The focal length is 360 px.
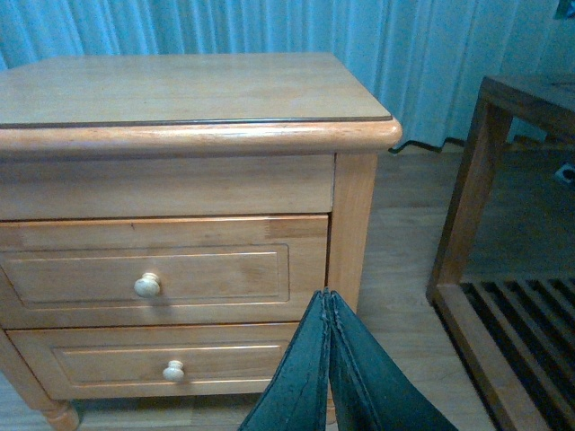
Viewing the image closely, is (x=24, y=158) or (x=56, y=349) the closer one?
(x=24, y=158)

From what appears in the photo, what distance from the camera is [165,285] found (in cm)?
38.2

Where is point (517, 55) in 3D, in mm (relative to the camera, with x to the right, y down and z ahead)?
(864, -621, 1335)

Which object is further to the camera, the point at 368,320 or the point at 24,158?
the point at 368,320

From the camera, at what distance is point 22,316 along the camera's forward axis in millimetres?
398

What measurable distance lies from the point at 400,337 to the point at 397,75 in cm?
100.4

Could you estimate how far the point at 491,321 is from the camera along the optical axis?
689mm

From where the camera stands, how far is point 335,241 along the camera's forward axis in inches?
13.96

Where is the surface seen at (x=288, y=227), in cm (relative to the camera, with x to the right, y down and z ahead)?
(0.1, 0.8, 34.8)

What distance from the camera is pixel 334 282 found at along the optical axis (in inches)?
15.12

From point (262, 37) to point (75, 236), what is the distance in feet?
3.522

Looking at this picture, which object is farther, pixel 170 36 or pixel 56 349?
pixel 170 36

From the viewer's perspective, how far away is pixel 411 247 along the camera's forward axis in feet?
3.162

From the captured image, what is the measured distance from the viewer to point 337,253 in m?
0.363

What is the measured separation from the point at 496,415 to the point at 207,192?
1.834 feet

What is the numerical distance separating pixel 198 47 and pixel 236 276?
1068 mm

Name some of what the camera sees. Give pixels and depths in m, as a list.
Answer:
- dark slatted wooden rack (503,297): 0.728 m

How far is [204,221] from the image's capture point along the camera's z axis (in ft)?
1.114
